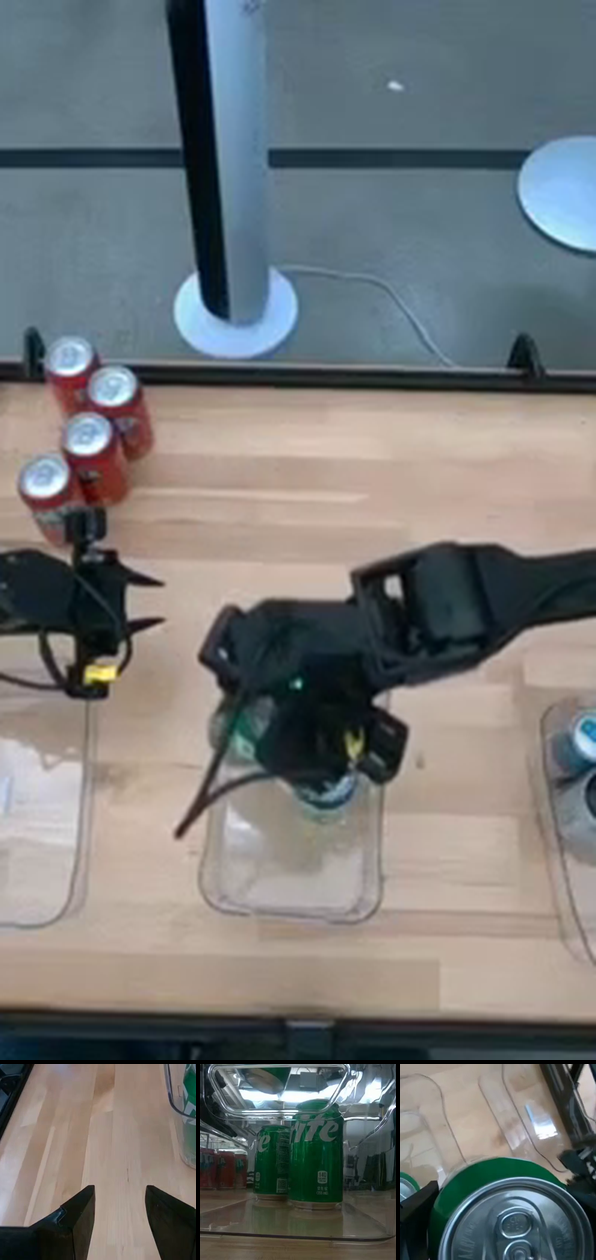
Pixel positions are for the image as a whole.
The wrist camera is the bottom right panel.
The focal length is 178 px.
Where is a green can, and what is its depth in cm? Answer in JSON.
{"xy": [515, 1222], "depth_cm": 6.9}
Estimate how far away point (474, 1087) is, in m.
0.370
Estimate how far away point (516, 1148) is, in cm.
40.5
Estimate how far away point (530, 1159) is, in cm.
41.9
